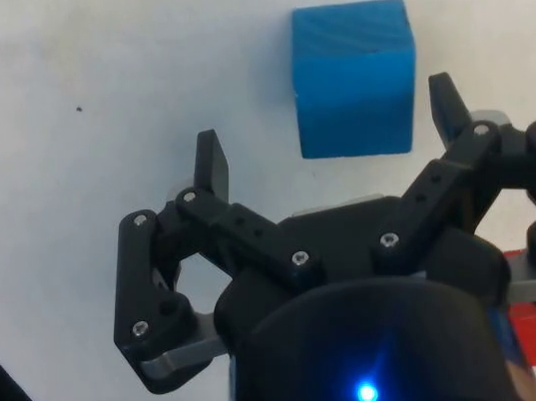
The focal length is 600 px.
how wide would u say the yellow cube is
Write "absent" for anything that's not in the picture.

absent

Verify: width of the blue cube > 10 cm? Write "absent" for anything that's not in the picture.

no

